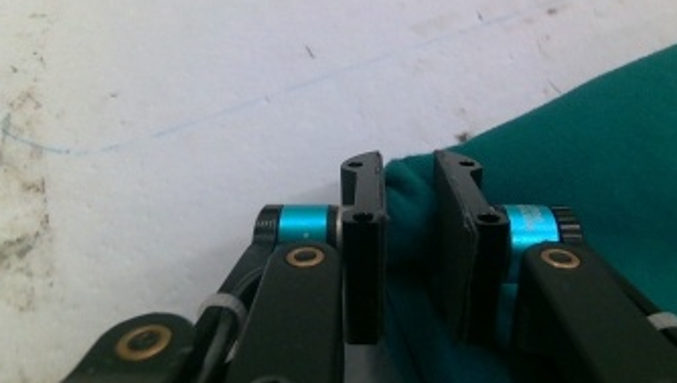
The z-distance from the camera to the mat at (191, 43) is 141 mm.
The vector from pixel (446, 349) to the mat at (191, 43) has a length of 117 mm.
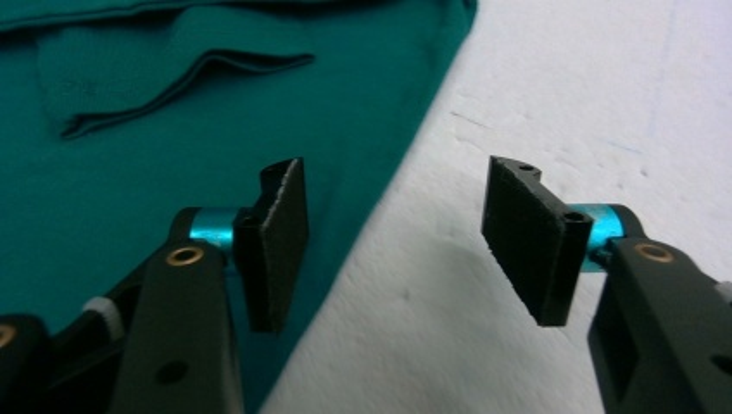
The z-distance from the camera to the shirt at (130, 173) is 123 mm.
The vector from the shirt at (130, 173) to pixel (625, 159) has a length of 167 mm.
